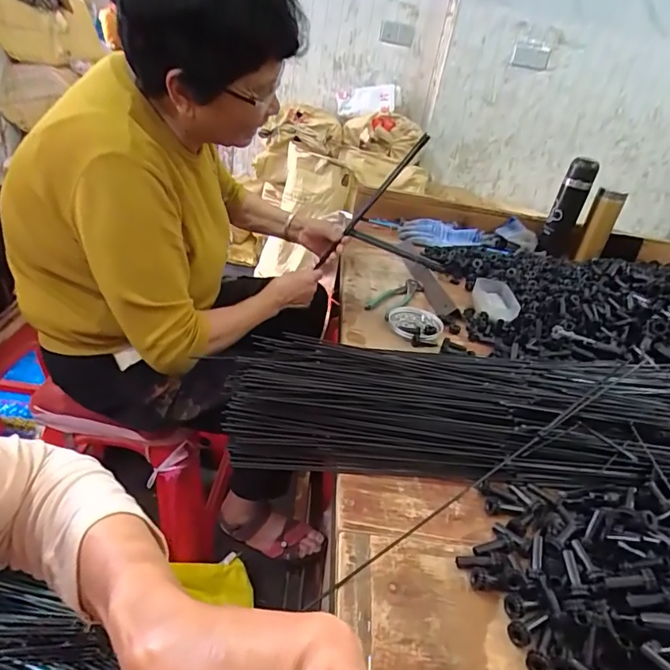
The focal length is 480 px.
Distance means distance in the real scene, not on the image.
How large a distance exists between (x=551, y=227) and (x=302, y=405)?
2.880 feet

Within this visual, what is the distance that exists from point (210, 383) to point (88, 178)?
1.216 ft

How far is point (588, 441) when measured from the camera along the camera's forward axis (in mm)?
534

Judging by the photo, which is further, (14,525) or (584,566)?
(584,566)

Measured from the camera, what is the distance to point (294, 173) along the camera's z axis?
2039mm

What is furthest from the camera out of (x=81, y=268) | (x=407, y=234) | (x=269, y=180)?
(x=269, y=180)

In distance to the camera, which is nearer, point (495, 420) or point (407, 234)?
point (495, 420)

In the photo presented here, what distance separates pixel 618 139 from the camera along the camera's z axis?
2.38 metres

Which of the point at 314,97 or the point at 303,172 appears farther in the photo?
the point at 314,97

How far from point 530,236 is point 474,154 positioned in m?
1.60

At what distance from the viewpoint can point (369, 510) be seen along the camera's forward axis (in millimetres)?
472

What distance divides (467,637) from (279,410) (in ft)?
0.88

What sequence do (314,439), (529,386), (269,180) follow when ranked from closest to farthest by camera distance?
1. (314,439)
2. (529,386)
3. (269,180)

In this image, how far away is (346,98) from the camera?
7.858ft

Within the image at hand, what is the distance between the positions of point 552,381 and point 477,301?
323mm

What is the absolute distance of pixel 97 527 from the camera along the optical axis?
0.893ft

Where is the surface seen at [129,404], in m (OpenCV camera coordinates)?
(-0.347, 0.117, 0.806)

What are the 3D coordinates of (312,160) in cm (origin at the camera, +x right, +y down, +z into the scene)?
(-9.2, -71.2, 194.6)

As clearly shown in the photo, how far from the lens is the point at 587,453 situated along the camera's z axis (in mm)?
527

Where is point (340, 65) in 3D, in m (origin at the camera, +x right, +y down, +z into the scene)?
(0.030, -1.375, 2.433)

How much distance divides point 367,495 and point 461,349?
324mm

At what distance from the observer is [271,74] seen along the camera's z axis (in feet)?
2.04

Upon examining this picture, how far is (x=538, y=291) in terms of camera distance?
0.88 m
